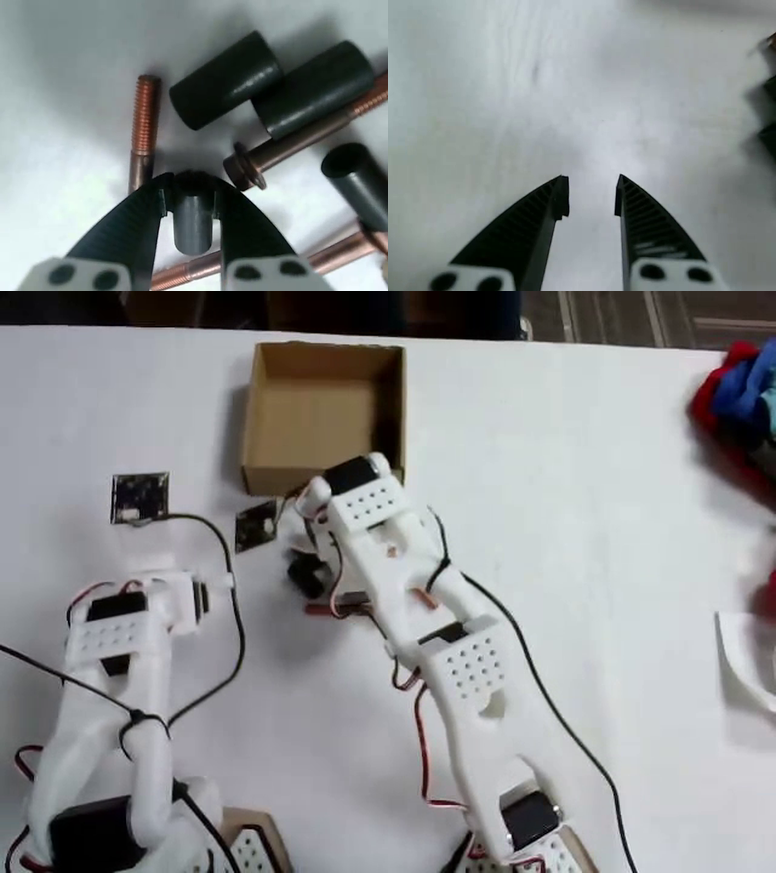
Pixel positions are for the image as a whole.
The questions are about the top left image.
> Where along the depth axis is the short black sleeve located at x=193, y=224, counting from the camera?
12.5 cm
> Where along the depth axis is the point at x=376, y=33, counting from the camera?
10.0 cm
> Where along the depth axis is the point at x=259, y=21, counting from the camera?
10.0 cm
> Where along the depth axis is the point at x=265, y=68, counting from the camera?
9.4 cm
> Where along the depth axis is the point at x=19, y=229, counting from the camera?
15.9 cm
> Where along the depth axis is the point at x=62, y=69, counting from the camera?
11.3 cm
